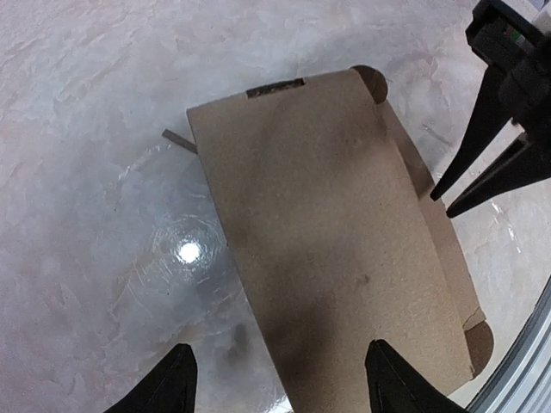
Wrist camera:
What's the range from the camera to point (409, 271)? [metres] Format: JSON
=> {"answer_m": 0.13}
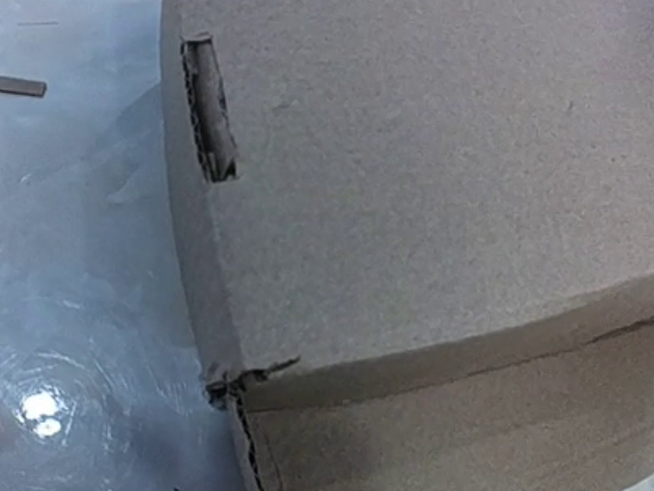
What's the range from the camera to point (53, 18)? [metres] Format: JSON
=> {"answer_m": 0.15}
